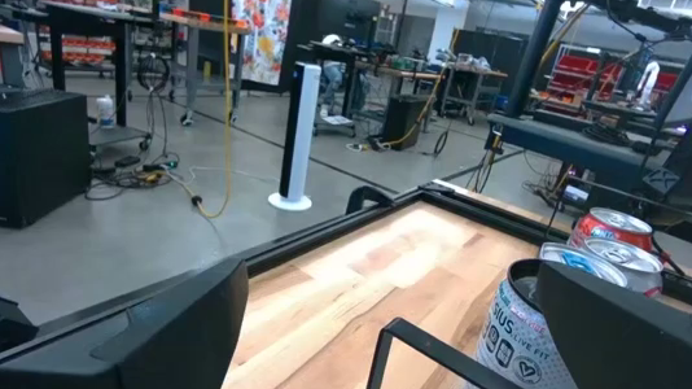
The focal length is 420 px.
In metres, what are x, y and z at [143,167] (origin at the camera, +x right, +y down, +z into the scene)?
(-1.282, -0.167, 2.679)

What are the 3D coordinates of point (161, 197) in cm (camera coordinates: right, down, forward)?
(-105.2, 1.9, 241.2)

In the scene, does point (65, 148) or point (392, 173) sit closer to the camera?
point (65, 148)

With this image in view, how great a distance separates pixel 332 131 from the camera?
4.407m

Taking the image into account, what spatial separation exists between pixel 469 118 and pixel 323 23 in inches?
79.77

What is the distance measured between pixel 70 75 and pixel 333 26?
98.73 inches

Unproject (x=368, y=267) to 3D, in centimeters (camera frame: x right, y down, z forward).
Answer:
(3.1, 10.0, 56.9)

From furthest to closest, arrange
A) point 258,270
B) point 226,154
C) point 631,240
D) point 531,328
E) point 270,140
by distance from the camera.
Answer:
point 270,140
point 226,154
point 258,270
point 631,240
point 531,328

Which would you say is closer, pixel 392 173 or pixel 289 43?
pixel 392 173

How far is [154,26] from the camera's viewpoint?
3.180 metres

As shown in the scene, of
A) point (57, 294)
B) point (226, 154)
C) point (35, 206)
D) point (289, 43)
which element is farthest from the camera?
point (289, 43)

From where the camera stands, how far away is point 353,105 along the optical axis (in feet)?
14.844

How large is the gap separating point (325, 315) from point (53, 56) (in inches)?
123.91

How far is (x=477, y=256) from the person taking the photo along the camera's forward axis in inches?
25.86

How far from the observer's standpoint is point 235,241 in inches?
82.30

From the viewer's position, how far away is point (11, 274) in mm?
1594

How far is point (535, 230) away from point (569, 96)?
4.138 meters

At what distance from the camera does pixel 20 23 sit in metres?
2.695

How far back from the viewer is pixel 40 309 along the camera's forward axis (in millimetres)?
1440

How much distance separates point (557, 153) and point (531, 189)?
2590 mm

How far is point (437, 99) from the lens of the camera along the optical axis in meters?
5.011

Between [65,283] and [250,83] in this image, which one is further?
[250,83]

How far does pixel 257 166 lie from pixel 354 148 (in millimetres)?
1178
